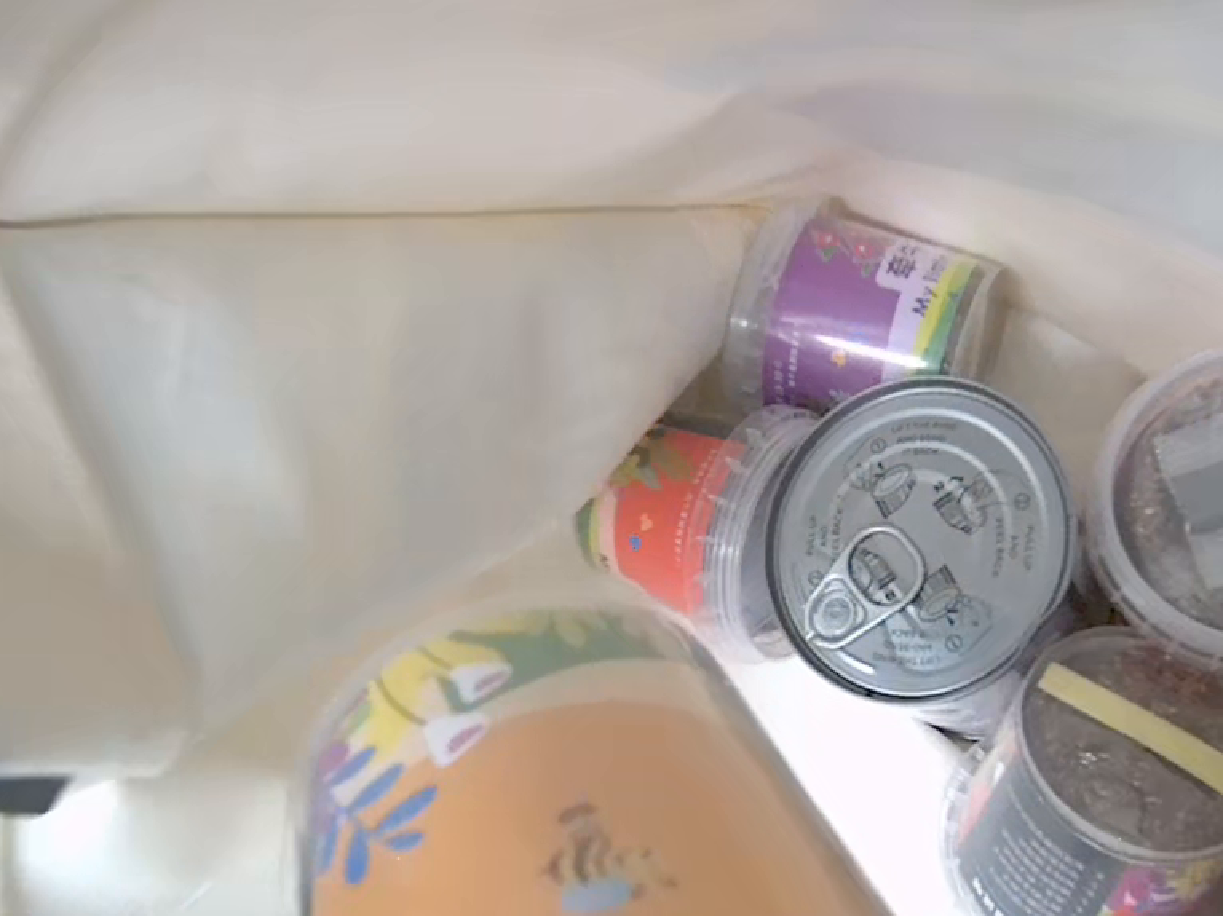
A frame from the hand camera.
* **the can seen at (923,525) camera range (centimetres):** 26
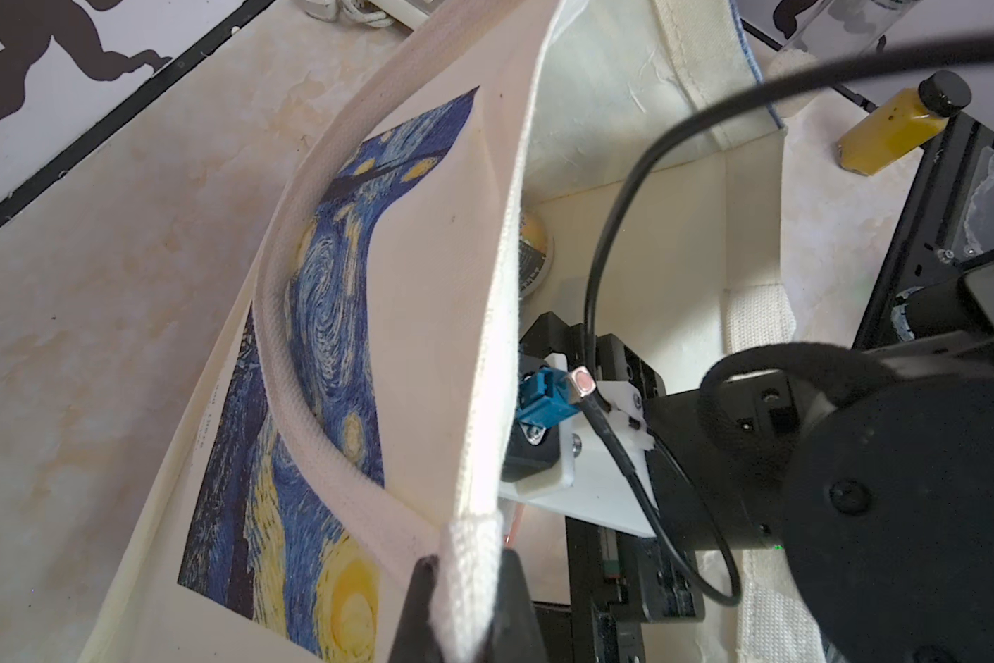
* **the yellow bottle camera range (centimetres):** 49
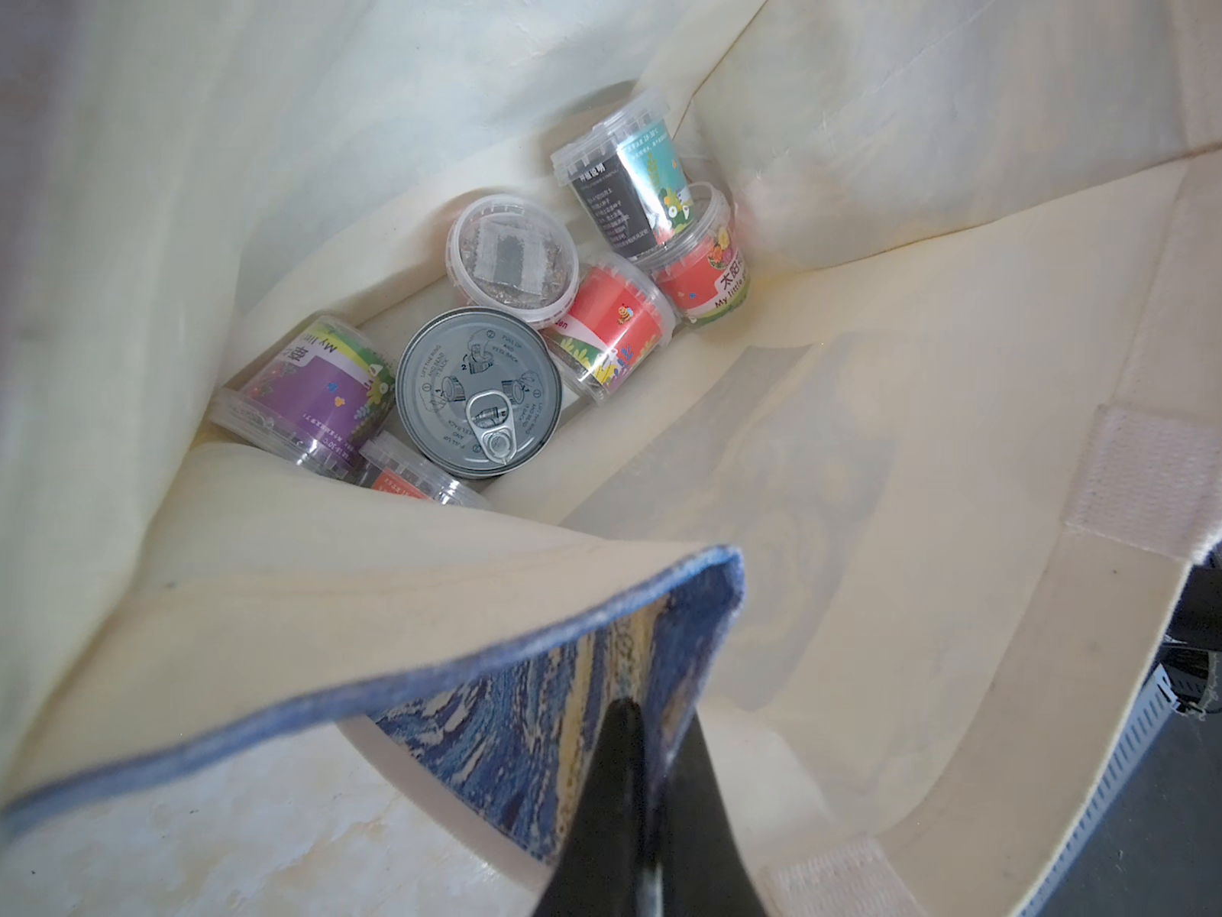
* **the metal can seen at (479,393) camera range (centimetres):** 23
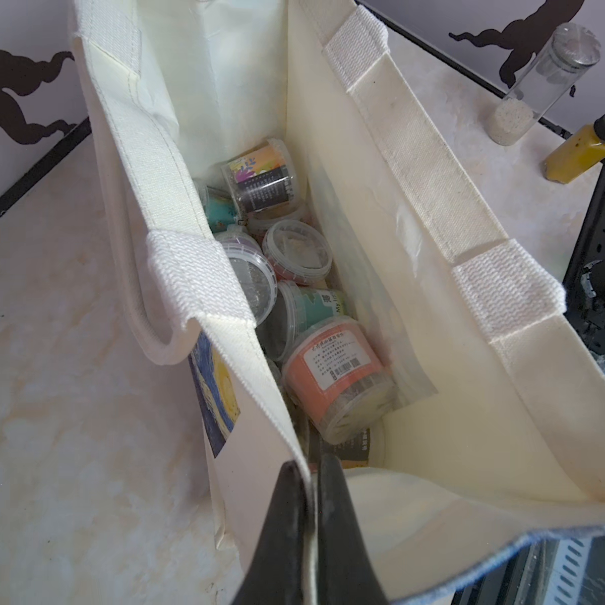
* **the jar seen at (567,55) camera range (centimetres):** 45
